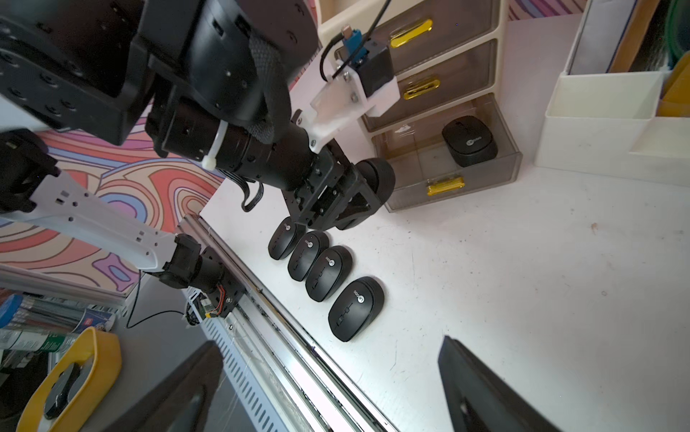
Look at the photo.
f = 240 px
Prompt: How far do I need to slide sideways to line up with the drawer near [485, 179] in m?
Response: 0.221 m to the right

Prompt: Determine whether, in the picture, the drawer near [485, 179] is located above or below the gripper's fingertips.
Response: above

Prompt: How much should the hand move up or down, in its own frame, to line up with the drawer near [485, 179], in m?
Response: 0.028 m down

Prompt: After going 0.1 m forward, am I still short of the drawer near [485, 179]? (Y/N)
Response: Y

